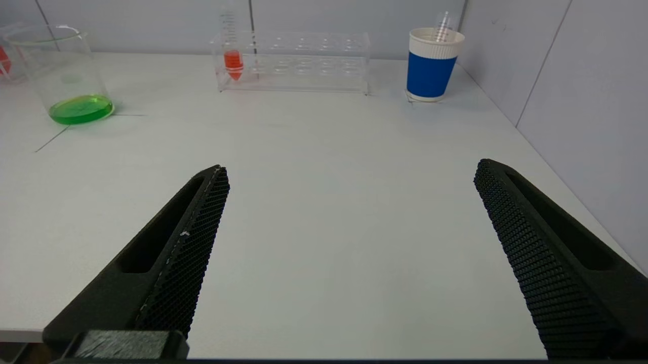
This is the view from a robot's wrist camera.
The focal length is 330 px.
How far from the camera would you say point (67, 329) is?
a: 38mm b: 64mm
b
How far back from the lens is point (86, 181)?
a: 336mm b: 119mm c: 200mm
a
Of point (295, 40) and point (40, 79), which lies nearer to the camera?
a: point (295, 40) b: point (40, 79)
b
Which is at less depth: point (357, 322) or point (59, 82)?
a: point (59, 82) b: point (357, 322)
b
